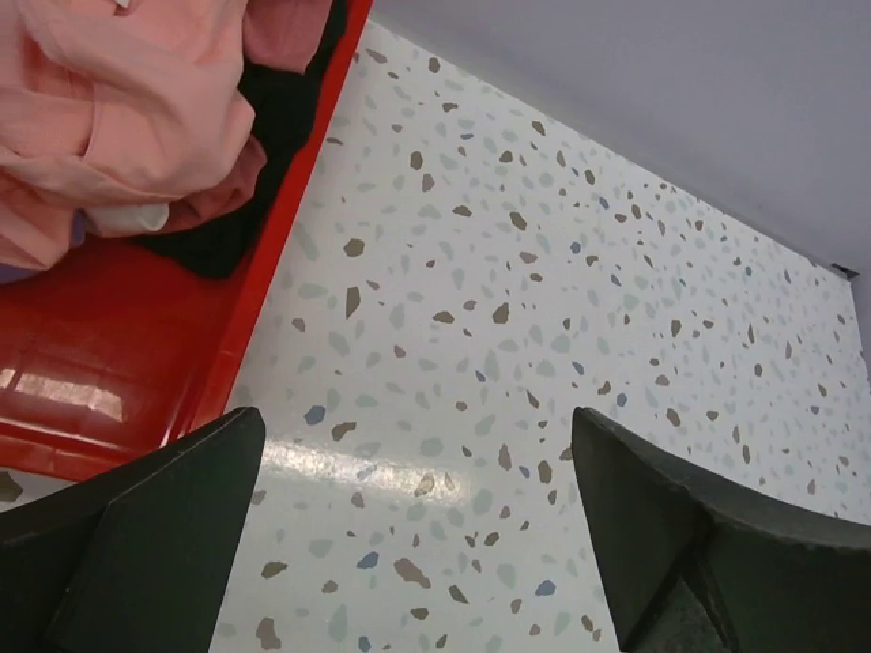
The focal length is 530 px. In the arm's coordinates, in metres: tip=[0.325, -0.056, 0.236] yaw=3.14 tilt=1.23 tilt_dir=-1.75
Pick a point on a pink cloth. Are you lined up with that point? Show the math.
Pink cloth: at (282, 30)
Spot straight below the gripper: (268, 477)
Gap right in the image ≈ -0.037 m, ignoring height (the point only appears right of the landing spot because of the viewpoint)
Gap up in the image ≈ 0.256 m
Image right, in the arm's axes = (cos(yaw), sin(yaw)) = (cos(3.14), sin(3.14)) = (-1.000, 0.002)
Image up, in the arm's axes = (-sin(yaw), cos(yaw)) = (-0.002, -1.000)
Move = gap right × image right + gap up × image up = -0.037 × (-1.000, 0.002) + 0.256 × (-0.002, -1.000) = (0.036, -0.256) m
Target = tip + move = (0.325, -0.056) + (0.036, -0.256) = (0.361, -0.312) m
Length of the move = √(0.036² + (-0.256)²) = 0.259 m
Lined up (within 0.02 m)? 0.259 ≥ 0.02, so no
